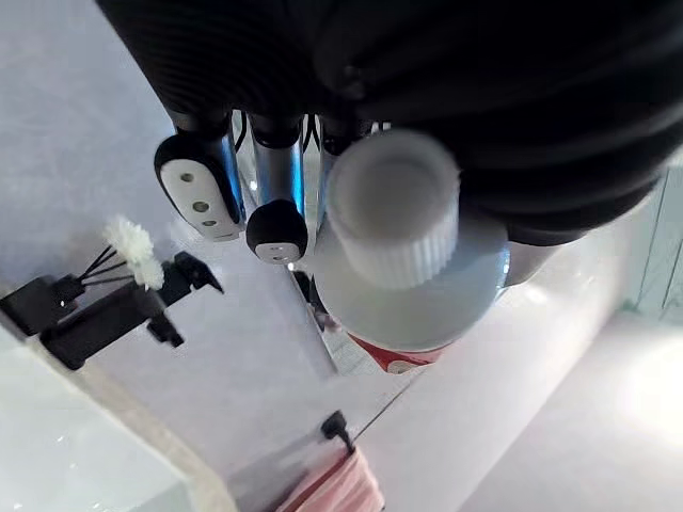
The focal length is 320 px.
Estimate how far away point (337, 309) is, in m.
0.09
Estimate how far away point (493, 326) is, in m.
1.00
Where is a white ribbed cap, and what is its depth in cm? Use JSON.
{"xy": [393, 208], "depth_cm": 5.7}
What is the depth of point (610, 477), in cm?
106.3
